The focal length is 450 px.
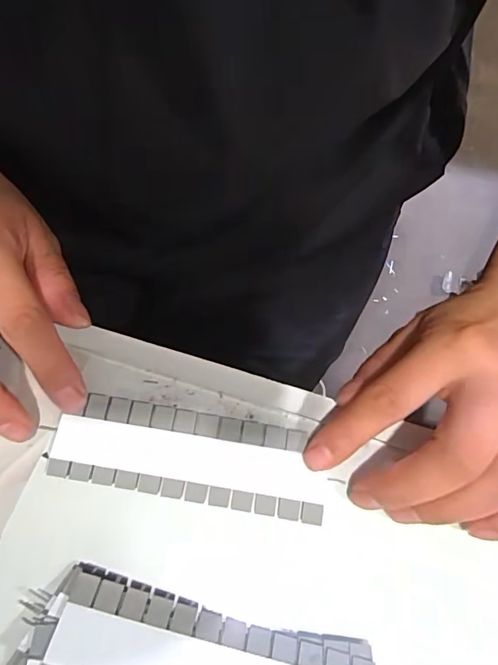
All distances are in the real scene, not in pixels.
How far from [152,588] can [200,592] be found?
0.020 metres

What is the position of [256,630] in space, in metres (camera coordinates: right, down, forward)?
(0.003, 0.122, 0.184)

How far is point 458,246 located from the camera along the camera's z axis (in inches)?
41.87

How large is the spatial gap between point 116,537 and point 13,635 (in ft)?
0.178

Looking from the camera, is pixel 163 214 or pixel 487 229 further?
pixel 487 229

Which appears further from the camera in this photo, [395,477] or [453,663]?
[453,663]

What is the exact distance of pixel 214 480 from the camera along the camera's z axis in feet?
0.664

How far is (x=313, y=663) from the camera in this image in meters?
0.178

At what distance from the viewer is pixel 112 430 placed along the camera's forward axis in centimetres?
20.7

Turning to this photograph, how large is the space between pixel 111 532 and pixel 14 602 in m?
0.047

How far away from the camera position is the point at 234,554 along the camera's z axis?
0.197m

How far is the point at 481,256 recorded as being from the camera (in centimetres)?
102.8

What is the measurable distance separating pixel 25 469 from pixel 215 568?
0.098 meters

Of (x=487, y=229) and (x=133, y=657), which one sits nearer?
(x=133, y=657)

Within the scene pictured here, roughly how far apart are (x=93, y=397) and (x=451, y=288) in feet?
3.093

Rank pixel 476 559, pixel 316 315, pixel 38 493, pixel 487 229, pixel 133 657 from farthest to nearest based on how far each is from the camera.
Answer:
pixel 487 229 > pixel 316 315 > pixel 476 559 > pixel 38 493 > pixel 133 657

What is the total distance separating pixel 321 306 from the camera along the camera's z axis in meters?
0.408

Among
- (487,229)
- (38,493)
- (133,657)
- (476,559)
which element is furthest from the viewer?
(487,229)

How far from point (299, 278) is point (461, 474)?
0.791 ft

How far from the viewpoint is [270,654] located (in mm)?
179

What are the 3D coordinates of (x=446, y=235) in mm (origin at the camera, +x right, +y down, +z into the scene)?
(476, -234, 1080)

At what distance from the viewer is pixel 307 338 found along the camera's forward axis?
1.369 feet

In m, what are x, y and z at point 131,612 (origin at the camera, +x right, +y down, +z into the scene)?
(-0.048, 0.114, 0.181)
